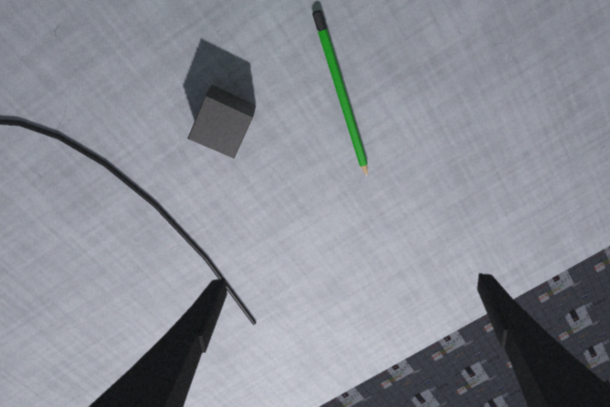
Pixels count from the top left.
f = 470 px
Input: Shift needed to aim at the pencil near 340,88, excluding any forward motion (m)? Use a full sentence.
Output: Pointing the fingers straight at the pencil near 340,88 calls for a shift of 0.006 m to the left and 0.010 m up.
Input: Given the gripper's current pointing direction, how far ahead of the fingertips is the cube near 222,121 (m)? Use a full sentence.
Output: The approach depth from the fingertips to the cube near 222,121 is about 0.193 m.
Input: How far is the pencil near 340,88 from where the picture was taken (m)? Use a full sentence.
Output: By my estimate, the pencil near 340,88 is 0.348 m from the camera.
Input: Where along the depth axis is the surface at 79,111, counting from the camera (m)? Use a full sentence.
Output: The distance from the camera to the surface at 79,111 comes out to 0.339 m.
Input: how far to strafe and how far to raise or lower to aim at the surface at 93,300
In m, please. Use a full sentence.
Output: To point right at the surface at 93,300, I need to shift 0.220 m to the left and 0.167 m down.
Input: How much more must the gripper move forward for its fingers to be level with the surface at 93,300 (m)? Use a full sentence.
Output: Only counting the approach direction, the surface at 93,300 is forward of the fingertip plane by 0.209 m.
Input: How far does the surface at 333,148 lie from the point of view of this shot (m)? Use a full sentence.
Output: The z-distance from the camera to the surface at 333,148 is 0.374 m.
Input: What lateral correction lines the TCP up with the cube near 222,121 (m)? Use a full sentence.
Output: To line the gripper up with the cube near 222,121, it needs to move 0.086 m to the left.
